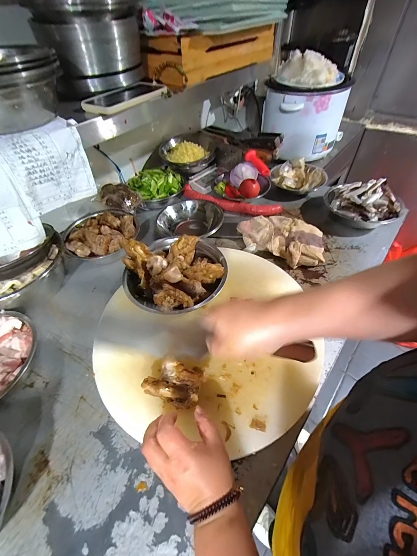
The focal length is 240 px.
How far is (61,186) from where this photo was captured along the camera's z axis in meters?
0.411

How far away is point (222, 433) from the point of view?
0.347 m

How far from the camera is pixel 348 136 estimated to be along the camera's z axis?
1.187 metres

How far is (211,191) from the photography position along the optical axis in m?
0.813

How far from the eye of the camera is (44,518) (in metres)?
0.334

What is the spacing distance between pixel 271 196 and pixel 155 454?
2.669ft

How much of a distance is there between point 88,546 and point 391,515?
1.230ft

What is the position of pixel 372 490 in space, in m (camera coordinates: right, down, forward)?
(0.113, 0.146, 0.167)

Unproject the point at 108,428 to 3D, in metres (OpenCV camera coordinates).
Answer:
(-0.166, 0.249, 0.403)

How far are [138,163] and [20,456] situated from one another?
820 millimetres

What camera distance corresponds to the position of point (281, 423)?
35.4 centimetres

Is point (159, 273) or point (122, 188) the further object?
point (122, 188)

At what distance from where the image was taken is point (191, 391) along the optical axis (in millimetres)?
359

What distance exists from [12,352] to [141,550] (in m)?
0.365

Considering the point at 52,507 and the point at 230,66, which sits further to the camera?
the point at 230,66

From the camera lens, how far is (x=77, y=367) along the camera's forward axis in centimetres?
47.2

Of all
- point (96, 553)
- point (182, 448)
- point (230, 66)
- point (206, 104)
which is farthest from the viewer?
point (206, 104)

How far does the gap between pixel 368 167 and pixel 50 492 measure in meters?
1.844

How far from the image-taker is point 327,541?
0.573 feet

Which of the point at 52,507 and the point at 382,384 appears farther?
the point at 52,507

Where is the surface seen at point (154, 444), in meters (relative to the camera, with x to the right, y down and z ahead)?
(-0.063, 0.196, 0.286)

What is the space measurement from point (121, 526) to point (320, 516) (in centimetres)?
28.1

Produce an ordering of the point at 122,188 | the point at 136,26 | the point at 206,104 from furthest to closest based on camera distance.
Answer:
the point at 206,104 → the point at 122,188 → the point at 136,26
